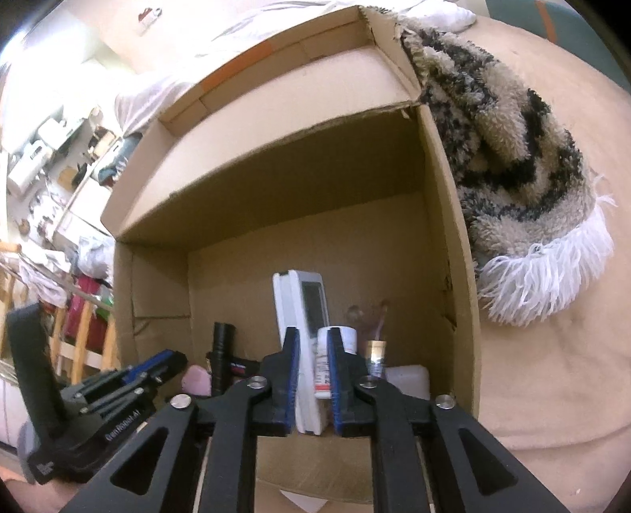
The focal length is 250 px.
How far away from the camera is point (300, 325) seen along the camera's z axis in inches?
6.15

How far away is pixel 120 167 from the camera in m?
0.390

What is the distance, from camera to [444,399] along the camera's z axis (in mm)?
63

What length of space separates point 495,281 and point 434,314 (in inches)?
2.01

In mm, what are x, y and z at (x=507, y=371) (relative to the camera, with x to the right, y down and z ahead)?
(145, 83, 128)

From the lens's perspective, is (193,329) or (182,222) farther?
(193,329)

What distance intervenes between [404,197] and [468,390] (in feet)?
0.482

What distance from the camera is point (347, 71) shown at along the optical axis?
0.427 ft

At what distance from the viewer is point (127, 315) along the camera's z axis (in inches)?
7.42

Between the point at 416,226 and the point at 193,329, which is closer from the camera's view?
the point at 416,226

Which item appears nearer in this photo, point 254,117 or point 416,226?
point 254,117

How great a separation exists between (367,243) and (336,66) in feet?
0.475

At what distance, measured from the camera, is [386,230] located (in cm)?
18.4

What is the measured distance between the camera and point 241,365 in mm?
213

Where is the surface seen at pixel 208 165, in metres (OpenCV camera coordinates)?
(-0.066, -0.058, 0.135)

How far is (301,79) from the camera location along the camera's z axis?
0.158 metres

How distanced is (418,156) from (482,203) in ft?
0.269

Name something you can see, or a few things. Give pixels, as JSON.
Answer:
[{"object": "red-and-white label", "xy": [324, 372]}]
